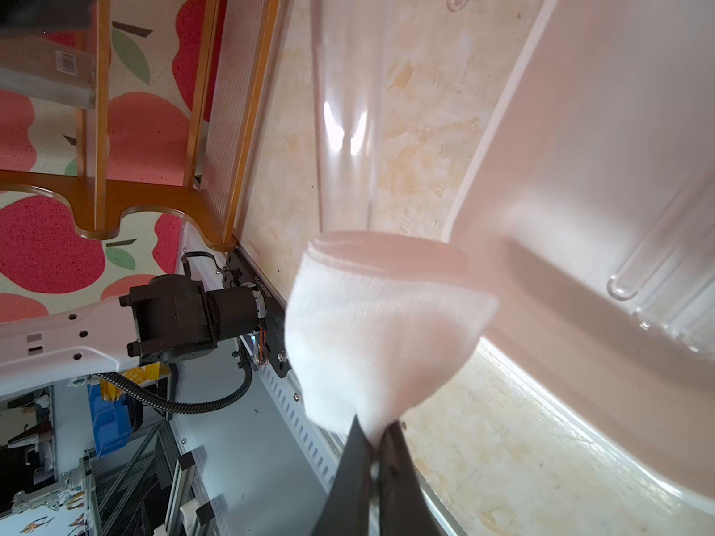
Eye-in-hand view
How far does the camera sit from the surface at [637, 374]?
The surface at [637, 374] sits about 15.4 centimeters away.
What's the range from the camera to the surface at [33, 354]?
The depth is 26.1 centimeters.
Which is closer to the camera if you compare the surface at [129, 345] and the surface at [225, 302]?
I'd say the surface at [129, 345].
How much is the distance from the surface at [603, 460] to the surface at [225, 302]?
Around 38.2 centimeters, point to point.
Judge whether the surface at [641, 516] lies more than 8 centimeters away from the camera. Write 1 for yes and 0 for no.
1
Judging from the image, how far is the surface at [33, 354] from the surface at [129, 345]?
Roughly 6.1 centimeters in a straight line.
